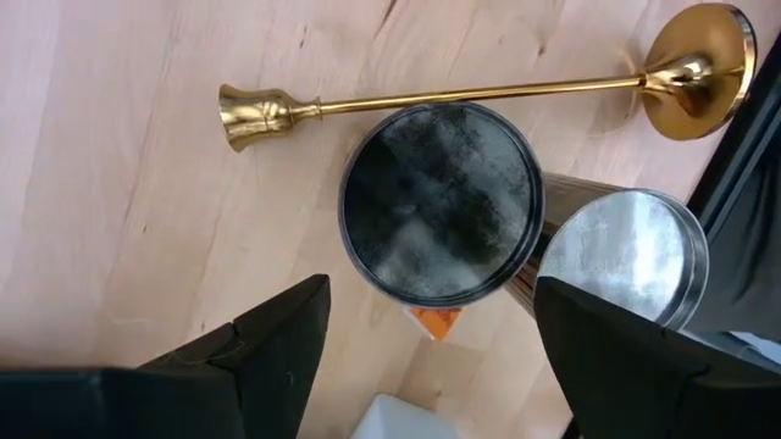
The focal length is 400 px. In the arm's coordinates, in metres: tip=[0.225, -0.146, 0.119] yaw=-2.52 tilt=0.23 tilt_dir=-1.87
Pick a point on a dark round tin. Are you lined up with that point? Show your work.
Dark round tin: pixel (441, 203)
Where the gripper would land: (400, 250)
Error right in the image ~ 0.015 m
Error up in the image ~ 0.018 m
Image right, in the arm's axes = (cos(yaw), sin(yaw)) = (cos(-2.52), sin(-2.52)) = (-0.813, -0.582)
Image up, in the arm's axes = (-sin(yaw), cos(yaw)) = (0.582, -0.813)
Move = error right * image right + error up * image up = 0.015 * (-0.813, -0.582) + 0.018 * (0.582, -0.813) = (-0.002, -0.023) m
Target = tip + move = (0.225, -0.146) + (-0.002, -0.023) = (0.223, -0.169) m
Length of the move = sqrt((-0.002)**2 + (-0.023)**2) = 0.023 m
Lined up (within 0.02 m)? 0.023 >= 0.02, so no
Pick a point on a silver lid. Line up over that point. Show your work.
Silver lid: pixel (620, 259)
Where the gripper would land: (400, 250)
Error right in the image ~ 0.095 m
Error up in the image ~ -0.009 m
Image right, in the arm's axes = (cos(yaw), sin(yaw)) = (cos(-2.52), sin(-2.52)) = (-0.813, -0.582)
Image up, in the arm's axes = (-sin(yaw), cos(yaw)) = (0.582, -0.813)
Move = error right * image right + error up * image up = 0.095 * (-0.813, -0.582) + (-0.009) * (0.582, -0.813) = (-0.082, -0.048) m
Target = tip + move = (0.225, -0.146) + (-0.082, -0.048) = (0.143, -0.194) m
Length of the move = sqrt((-0.082)**2 + (-0.048)**2) = 0.095 m
Lined up before moving (within 0.02 m)? 0.095 >= 0.02, so no
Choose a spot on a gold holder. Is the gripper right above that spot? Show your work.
Gold holder: pixel (475, 90)
Where the gripper would land: (400, 250)
Error right in the image ~ 0.051 m
Error up in the image ~ 0.066 m
Image right, in the arm's axes = (cos(yaw), sin(yaw)) = (cos(-2.52), sin(-2.52)) = (-0.813, -0.582)
Image up, in the arm's axes = (-sin(yaw), cos(yaw)) = (0.582, -0.813)
Move = error right * image right + error up * image up = 0.051 * (-0.813, -0.582) + 0.066 * (0.582, -0.813) = (-0.003, -0.083) m
Target = tip + move = (0.225, -0.146) + (-0.003, -0.083) = (0.222, -0.229) m
Length of the move = sqrt((-0.003)**2 + (-0.083)**2) = 0.083 m
Lined up (within 0.02 m)? 0.083 >= 0.02, so no
